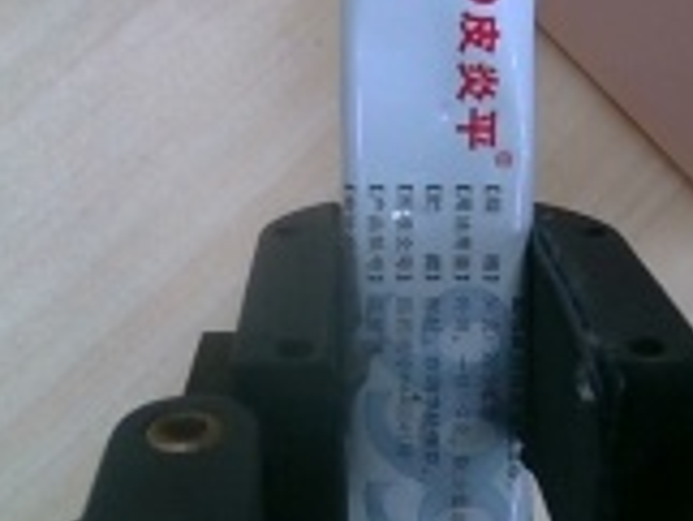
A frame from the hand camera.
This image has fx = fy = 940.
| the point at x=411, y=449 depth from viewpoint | 9.4 centimetres |
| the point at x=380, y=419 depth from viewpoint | 9.5 centimetres |
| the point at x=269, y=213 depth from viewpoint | 19.1 centimetres |
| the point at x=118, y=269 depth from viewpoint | 18.2 centimetres |
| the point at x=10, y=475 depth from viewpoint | 17.3 centimetres |
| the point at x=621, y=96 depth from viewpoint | 20.5 centimetres |
